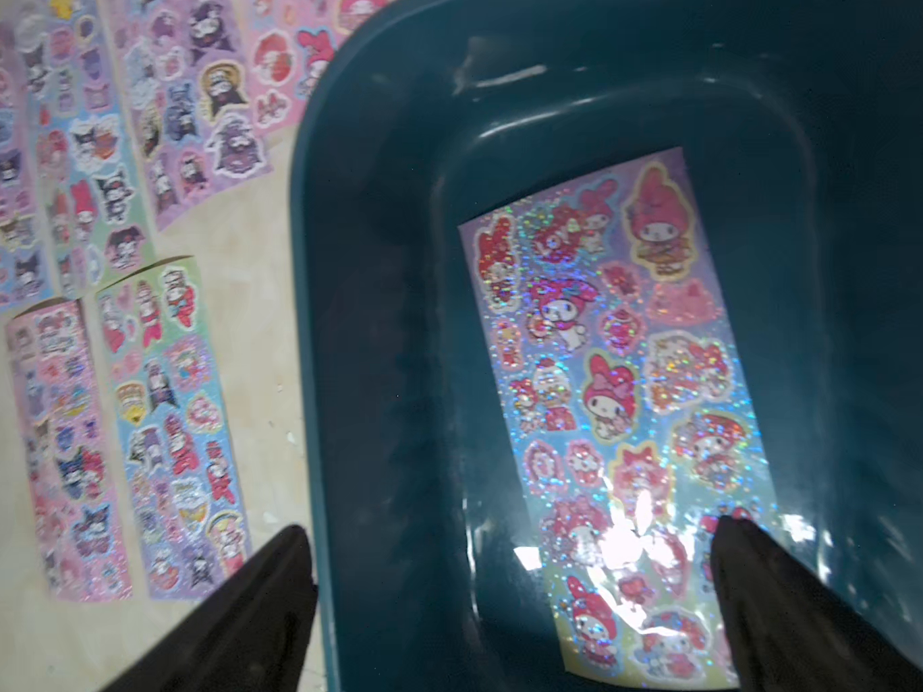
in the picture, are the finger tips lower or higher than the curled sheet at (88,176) lower
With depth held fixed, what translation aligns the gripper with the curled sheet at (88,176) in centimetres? left: 25.0 / up: 2.5
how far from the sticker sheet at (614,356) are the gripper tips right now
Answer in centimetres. 7.8
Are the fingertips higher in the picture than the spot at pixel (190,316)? no
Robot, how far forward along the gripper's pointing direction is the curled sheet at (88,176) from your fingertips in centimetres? 19.7
